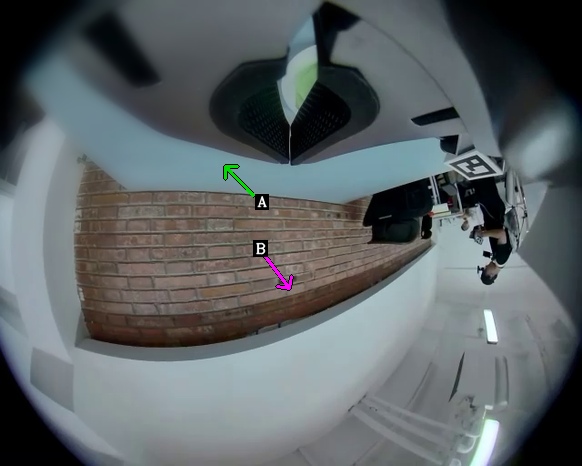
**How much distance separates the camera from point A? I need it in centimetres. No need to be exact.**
38 cm.

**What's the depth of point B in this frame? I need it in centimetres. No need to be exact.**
67 cm.

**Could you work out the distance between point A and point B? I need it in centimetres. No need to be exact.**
61 cm.

